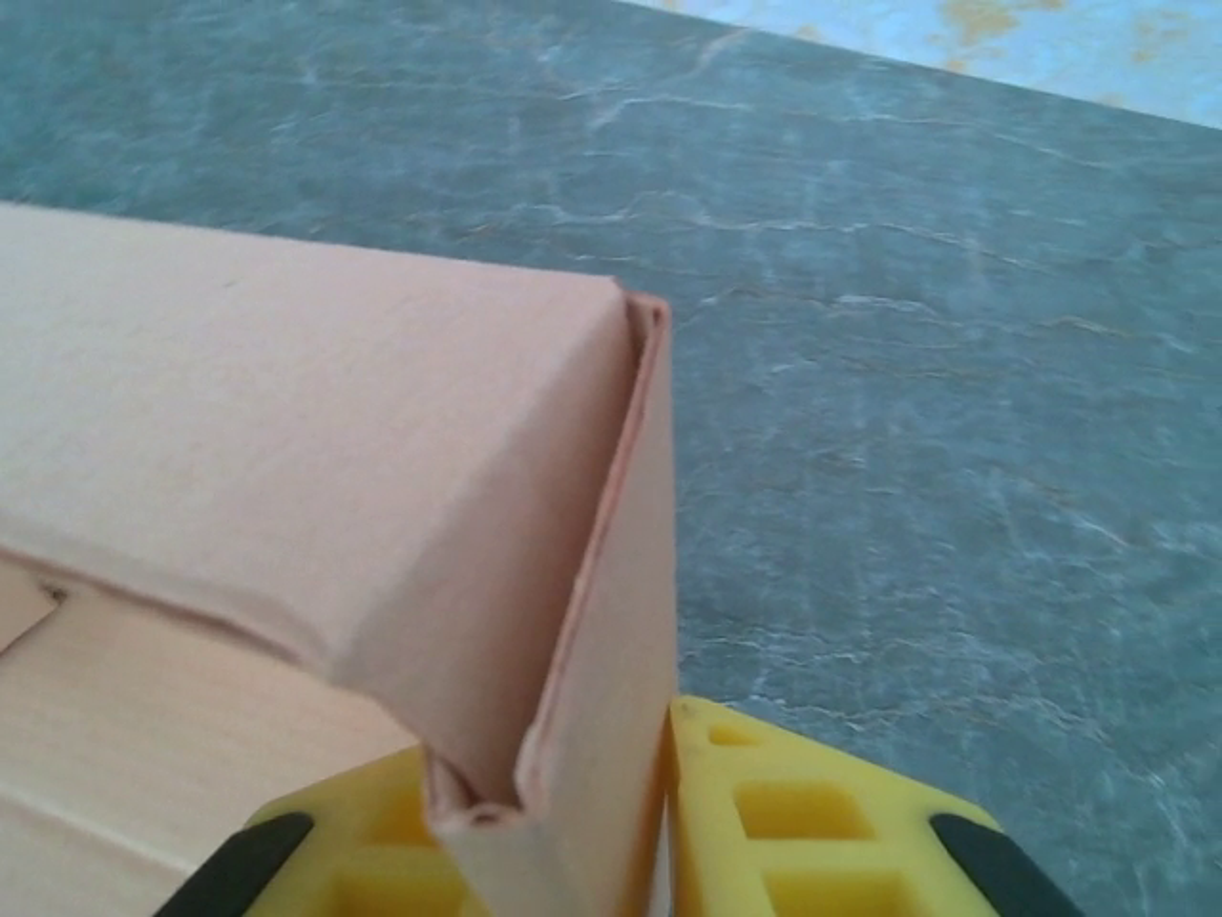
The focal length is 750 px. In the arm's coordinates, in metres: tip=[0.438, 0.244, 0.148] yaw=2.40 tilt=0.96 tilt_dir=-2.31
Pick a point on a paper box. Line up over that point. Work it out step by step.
Paper box: at (379, 472)
Going straight down, the gripper lands at: (621, 733)
Offset right in the picture ~ -0.018 m
Offset up in the picture ~ 0.012 m
Picture right, in the arm's axes = (cos(yaw), sin(yaw)) = (cos(2.40), sin(2.40)) = (-0.737, 0.675)
Picture up, in the arm's axes = (-sin(yaw), cos(yaw)) = (-0.675, -0.737)
Move = offset right * picture right + offset up * picture up = -0.018 * (-0.737, 0.675) + 0.012 * (-0.675, -0.737) = (0.005, -0.021) m
New position = tip + move = (0.438, 0.244) + (0.005, -0.021) = (0.443, 0.223) m
Length of the move = sqrt(0.005**2 + (-0.021)**2) = 0.022 m
Lined up before moving (within 0.02 m)? 0.022 >= 0.02, so no
